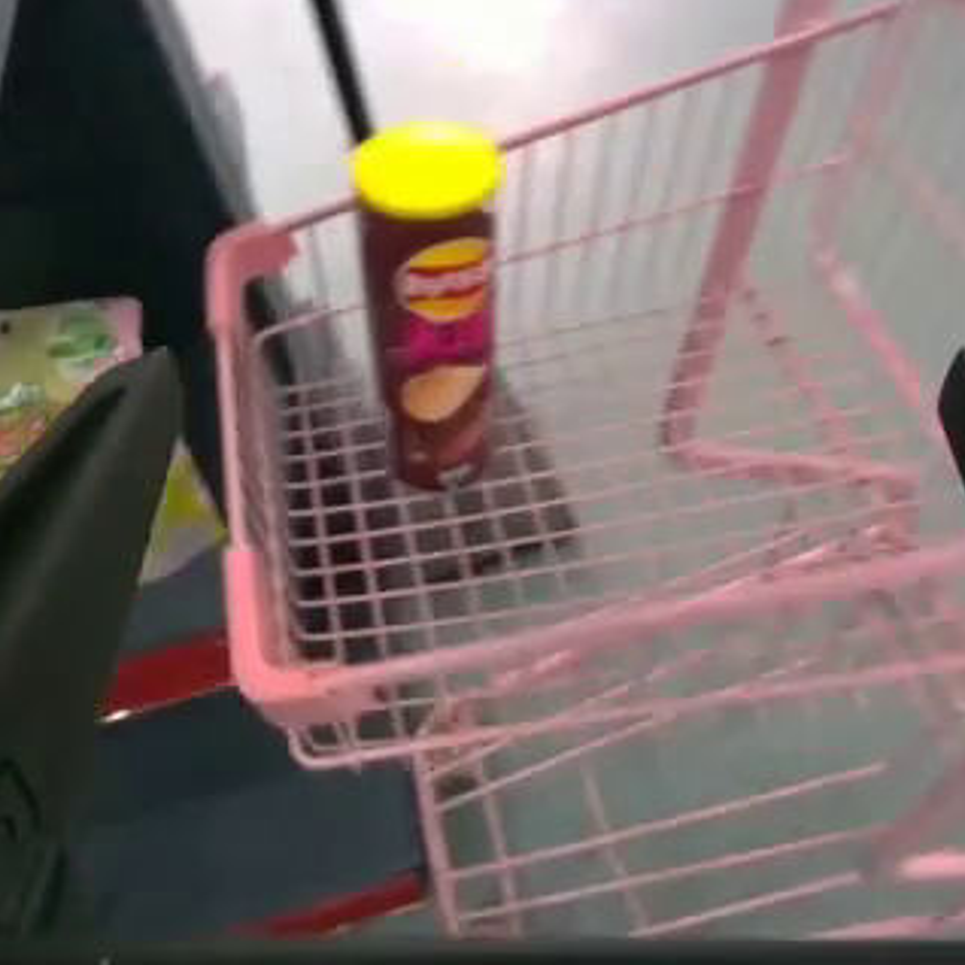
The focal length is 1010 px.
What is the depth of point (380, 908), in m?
0.931
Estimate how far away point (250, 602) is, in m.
0.405
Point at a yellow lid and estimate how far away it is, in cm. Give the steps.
Position in the image: (426, 162)
Edge pixels: (353, 171), (502, 171)
Apparent span = 502 - 353 = 149 px
Physical span ≈ 6.7 cm
Depth = focal length × physical span / apparent span = 1010 × 6.7 / 149 = 45.4 cm
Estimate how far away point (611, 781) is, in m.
1.014
